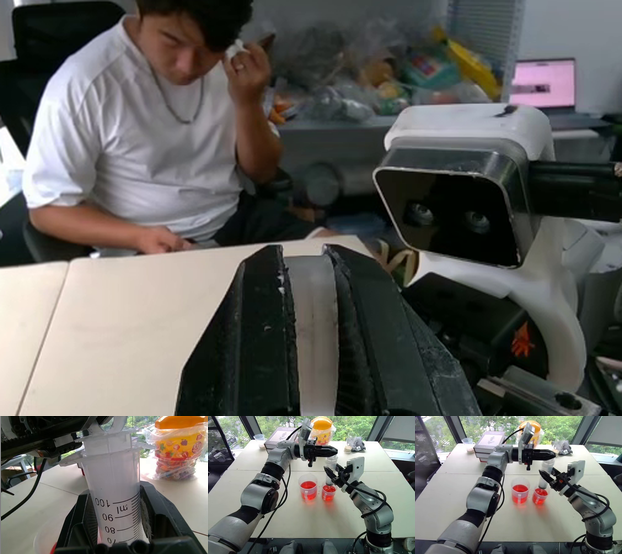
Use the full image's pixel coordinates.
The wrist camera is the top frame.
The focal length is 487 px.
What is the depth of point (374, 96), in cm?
152.3
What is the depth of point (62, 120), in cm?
85.2
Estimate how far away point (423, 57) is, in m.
1.56
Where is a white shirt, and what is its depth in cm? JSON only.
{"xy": [150, 137], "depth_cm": 92.5}
